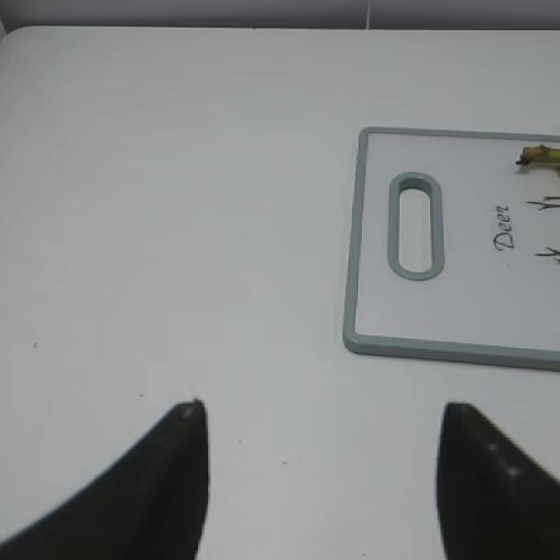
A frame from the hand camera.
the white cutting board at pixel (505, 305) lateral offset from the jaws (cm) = right 12.5
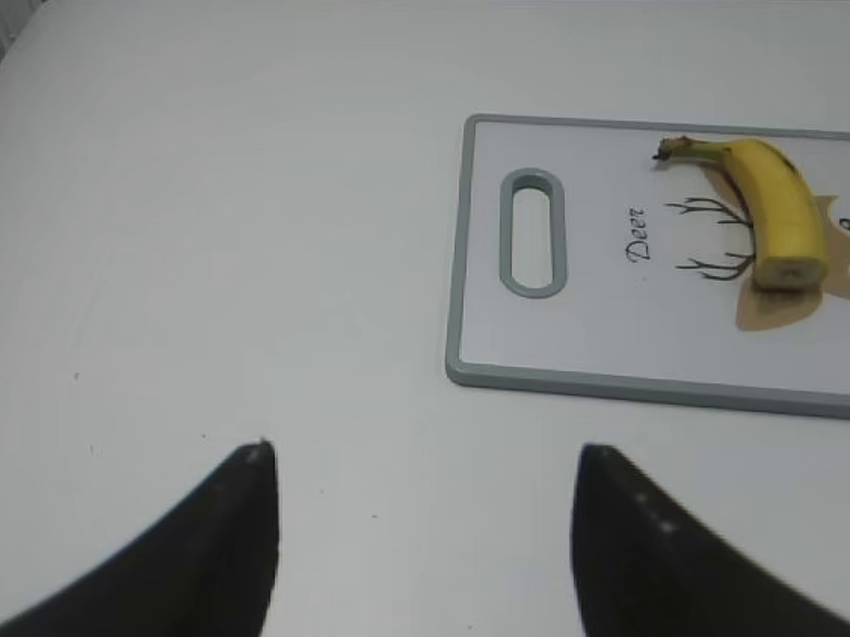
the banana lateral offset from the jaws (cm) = right 20.5
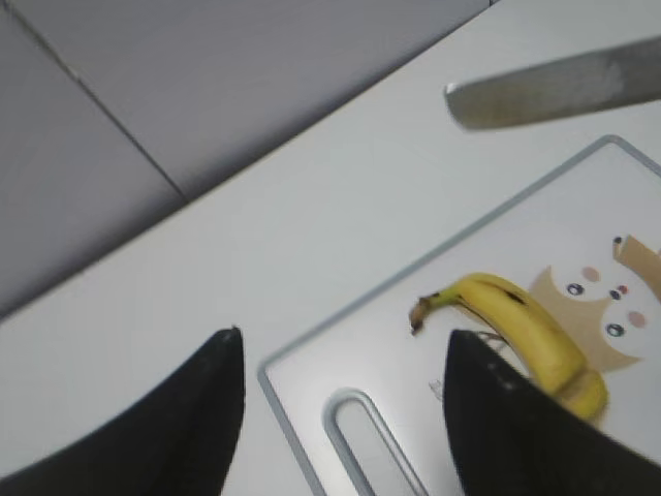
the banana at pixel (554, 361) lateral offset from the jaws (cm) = right 14.1
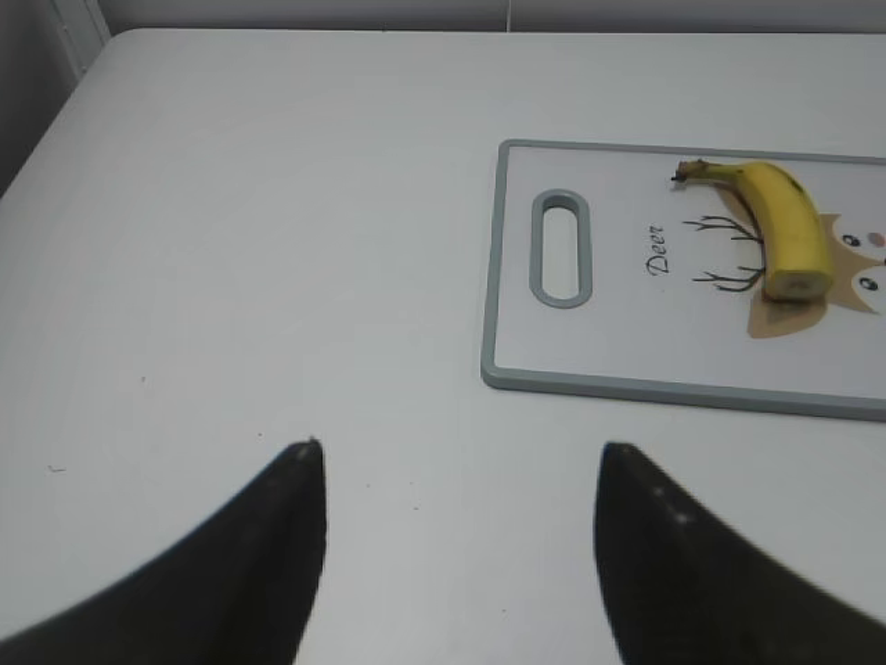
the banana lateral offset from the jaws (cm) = right 20.7
